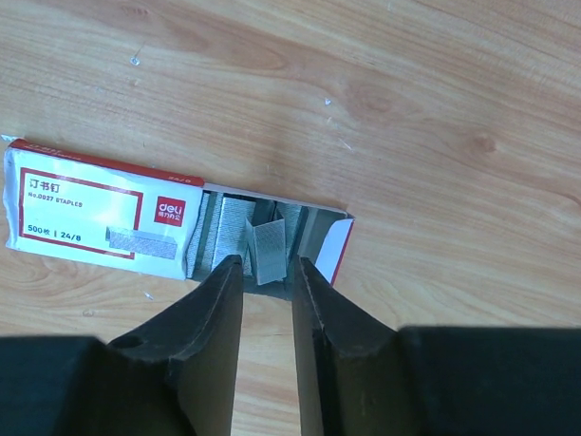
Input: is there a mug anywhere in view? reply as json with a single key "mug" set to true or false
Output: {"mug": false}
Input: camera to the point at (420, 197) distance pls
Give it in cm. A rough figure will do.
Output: 17 cm
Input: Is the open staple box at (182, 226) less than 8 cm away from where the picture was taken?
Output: no
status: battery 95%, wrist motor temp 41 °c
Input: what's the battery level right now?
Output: the battery is at 95%.
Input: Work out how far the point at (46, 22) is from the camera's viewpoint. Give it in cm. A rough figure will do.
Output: 13 cm
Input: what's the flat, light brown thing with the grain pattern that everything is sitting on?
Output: a wooden tabletop or surface
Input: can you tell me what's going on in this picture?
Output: a black two-fingered gripper is over a small open box with silvery-grey metal pieces in it, on a light wooden surface.
